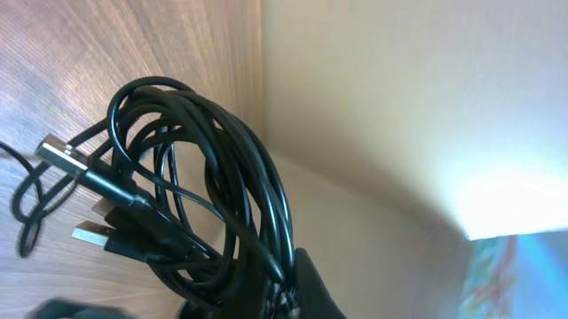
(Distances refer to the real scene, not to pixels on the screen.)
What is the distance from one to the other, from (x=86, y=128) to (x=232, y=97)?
302mm

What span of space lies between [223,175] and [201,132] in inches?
0.62

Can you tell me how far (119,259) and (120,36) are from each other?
31.3cm

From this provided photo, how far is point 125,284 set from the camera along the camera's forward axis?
464 mm

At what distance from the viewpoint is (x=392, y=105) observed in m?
0.551

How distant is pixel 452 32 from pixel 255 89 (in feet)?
1.254

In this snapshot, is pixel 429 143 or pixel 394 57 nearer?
pixel 394 57

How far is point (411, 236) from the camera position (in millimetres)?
948

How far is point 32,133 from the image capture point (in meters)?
0.213

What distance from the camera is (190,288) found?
118 millimetres

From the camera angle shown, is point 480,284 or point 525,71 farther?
point 480,284

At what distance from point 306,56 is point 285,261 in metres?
0.512

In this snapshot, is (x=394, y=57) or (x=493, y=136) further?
(x=493, y=136)

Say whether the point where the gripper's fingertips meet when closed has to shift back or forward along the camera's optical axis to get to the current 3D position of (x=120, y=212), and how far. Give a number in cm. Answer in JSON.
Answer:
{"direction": "forward", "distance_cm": 3.2}

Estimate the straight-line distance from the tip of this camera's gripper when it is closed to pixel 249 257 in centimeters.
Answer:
1.6

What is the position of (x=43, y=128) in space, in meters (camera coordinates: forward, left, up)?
(0.219, 0.186, 0.024)

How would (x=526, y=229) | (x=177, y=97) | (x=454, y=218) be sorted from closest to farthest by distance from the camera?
(x=177, y=97)
(x=526, y=229)
(x=454, y=218)

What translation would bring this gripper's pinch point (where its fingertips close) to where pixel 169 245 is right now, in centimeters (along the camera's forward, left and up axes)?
(3.4, 5.1, -0.5)

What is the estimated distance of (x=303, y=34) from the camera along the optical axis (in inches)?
19.63

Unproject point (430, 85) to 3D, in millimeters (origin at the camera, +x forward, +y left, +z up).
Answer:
(472, -241, 124)

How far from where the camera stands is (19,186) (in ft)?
0.728

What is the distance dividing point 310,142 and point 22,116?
2.212ft

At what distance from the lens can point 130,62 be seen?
27.1cm

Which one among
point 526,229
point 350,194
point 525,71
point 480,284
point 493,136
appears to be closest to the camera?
point 525,71

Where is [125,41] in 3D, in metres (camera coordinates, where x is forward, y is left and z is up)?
(0.255, 0.142, 0.107)

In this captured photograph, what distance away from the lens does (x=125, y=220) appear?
12.9 centimetres

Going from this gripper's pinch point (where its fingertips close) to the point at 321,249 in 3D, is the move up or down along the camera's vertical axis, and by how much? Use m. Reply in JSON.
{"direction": "down", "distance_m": 0.251}
